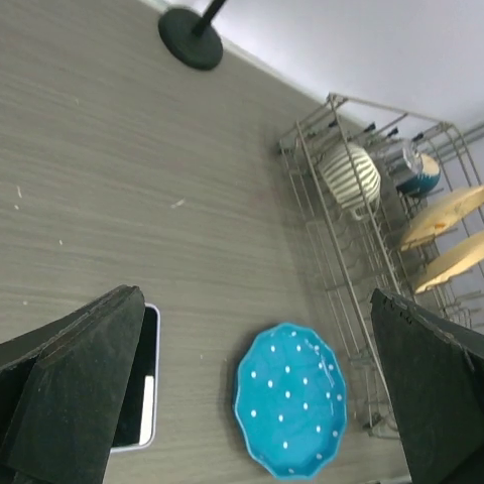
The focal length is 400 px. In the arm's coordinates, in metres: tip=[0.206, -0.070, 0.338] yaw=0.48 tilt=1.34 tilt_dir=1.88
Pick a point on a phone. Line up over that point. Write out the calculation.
Phone: at (135, 434)
Going straight down, the gripper lands at: (59, 367)
Error right in the image ≈ 0.083 m
Error up in the image ≈ -0.062 m
Image right, in the arm's axes = (cos(yaw), sin(yaw)) = (cos(0.48), sin(0.48)) = (0.887, 0.462)
Image up, in the arm's axes = (-sin(yaw), cos(yaw)) = (-0.462, 0.887)
Move = error right × image right + error up × image up = 0.083 × (0.887, 0.462) + (-0.062) × (-0.462, 0.887) = (0.102, -0.017) m
New position = tip + move = (0.206, -0.070) + (0.102, -0.017) = (0.308, -0.087) m
Length of the move = √(0.102² + (-0.017)²) = 0.103 m
Already lined up (within 0.02 m)? 0.103 ≥ 0.02, so no
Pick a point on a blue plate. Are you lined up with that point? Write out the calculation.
Blue plate: at (289, 408)
Going straight down, the gripper lands at: (59, 367)
Error right in the image ≈ 0.292 m
Error up in the image ≈ -0.036 m
Image right, in the arm's axes = (cos(yaw), sin(yaw)) = (cos(0.48), sin(0.48)) = (0.887, 0.462)
Image up, in the arm's axes = (-sin(yaw), cos(yaw)) = (-0.462, 0.887)
Move = error right × image right + error up × image up = 0.292 × (0.887, 0.462) + (-0.036) × (-0.462, 0.887) = (0.276, 0.103) m
New position = tip + move = (0.206, -0.070) + (0.276, 0.103) = (0.482, 0.033) m
Length of the move = √(0.276² + 0.103²) = 0.295 m
Lined up (within 0.02 m)? 0.295 ≥ 0.02, so no
